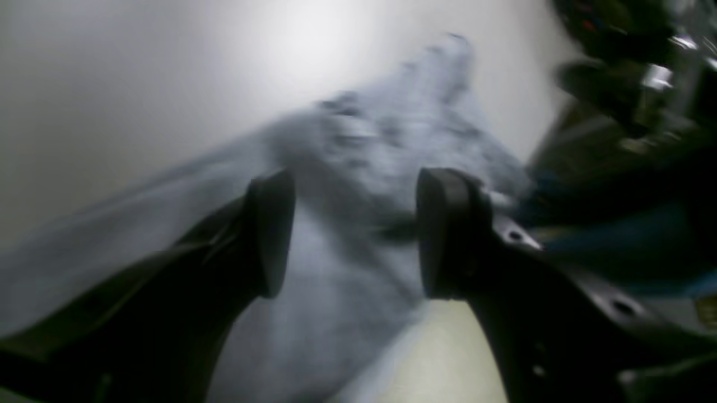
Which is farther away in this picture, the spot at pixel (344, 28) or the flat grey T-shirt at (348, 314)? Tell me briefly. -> The farther one is the spot at pixel (344, 28).
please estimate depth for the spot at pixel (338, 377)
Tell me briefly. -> Roughly 0.188 m from the viewpoint.
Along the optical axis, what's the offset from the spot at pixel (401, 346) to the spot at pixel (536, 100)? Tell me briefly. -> It's 0.245 m deeper.
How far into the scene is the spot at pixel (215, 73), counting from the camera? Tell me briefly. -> I'd estimate 0.196 m.
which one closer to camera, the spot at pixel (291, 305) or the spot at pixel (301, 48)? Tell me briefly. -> The spot at pixel (291, 305), I think.
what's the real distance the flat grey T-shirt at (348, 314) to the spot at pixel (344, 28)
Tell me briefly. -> Approximately 0.241 m.
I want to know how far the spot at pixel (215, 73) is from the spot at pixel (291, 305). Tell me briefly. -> Looks like 0.155 m.
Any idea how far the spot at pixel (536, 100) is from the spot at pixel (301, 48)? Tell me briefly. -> Roughly 0.390 m in a straight line.
